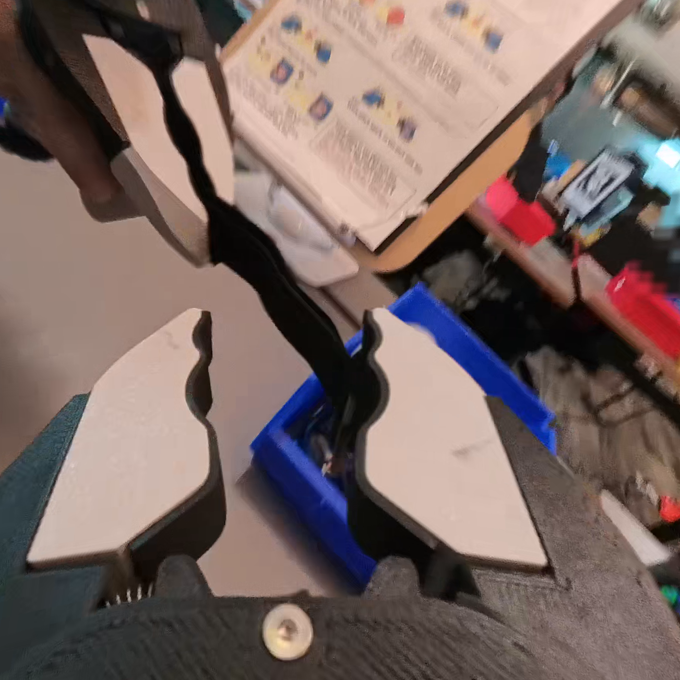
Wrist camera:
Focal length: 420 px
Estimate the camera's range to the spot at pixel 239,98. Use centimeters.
Roughly 48 centimeters.

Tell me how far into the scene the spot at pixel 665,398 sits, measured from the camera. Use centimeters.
Roughly 166 centimeters.

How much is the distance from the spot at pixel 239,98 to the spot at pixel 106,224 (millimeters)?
Roughly 224 millimeters.

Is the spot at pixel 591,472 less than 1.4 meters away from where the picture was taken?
No.

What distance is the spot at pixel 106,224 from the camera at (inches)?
Roughly 15 inches.

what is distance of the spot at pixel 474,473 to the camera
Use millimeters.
Roughly 78 millimeters.

